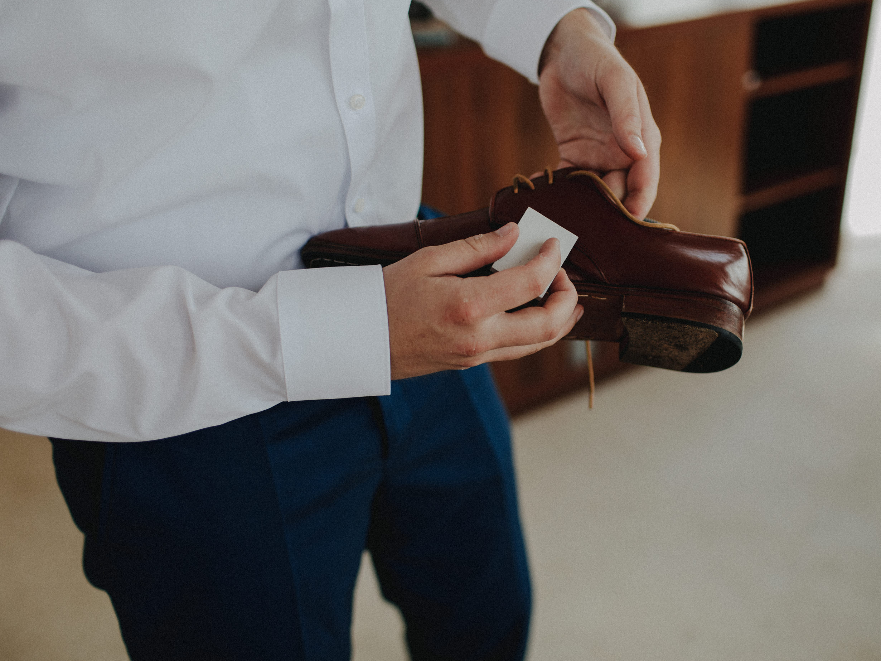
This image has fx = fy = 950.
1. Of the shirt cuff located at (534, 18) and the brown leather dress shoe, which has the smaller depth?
the brown leather dress shoe
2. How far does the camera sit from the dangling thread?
621 millimeters
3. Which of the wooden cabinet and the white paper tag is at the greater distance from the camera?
the wooden cabinet
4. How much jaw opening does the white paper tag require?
50 millimeters
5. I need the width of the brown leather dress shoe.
90 millimeters
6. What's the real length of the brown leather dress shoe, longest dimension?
274 millimeters
